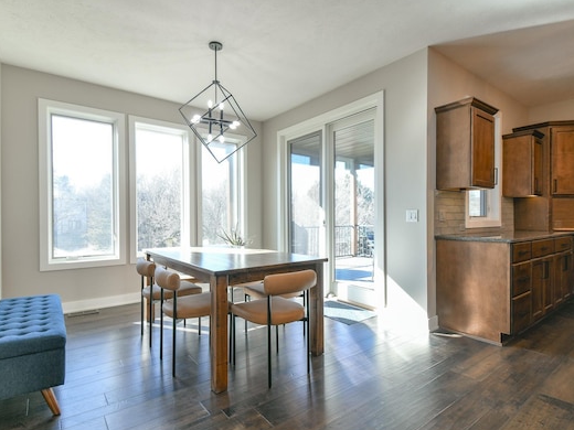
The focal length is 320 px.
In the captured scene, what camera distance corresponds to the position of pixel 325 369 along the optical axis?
7.81 ft

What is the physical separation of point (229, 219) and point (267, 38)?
3.02m

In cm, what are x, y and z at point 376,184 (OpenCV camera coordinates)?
(102, -34, 370)

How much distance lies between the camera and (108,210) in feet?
13.7

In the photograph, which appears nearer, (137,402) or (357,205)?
(137,402)

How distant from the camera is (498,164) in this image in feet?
14.3

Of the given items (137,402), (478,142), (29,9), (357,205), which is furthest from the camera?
(357,205)

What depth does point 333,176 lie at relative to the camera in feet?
14.9

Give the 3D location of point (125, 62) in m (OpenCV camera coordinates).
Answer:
(-1.77, -1.67, 3.48)

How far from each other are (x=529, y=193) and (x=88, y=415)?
511 centimetres

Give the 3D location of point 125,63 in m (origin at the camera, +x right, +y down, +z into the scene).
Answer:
(-1.79, -1.67, 3.50)

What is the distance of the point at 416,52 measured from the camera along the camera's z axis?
11.0ft

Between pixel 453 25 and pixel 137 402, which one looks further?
pixel 453 25

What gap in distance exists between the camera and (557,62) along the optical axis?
3.65m

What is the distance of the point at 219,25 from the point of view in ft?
9.32

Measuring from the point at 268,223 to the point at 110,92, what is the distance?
119 inches

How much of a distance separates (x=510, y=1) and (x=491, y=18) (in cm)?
21

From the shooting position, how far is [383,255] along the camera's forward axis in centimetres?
360

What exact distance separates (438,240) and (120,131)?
410 centimetres

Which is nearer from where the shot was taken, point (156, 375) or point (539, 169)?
point (156, 375)

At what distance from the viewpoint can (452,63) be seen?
3564 millimetres

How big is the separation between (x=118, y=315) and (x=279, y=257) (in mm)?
2235

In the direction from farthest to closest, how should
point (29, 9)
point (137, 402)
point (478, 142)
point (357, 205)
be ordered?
1. point (357, 205)
2. point (478, 142)
3. point (29, 9)
4. point (137, 402)
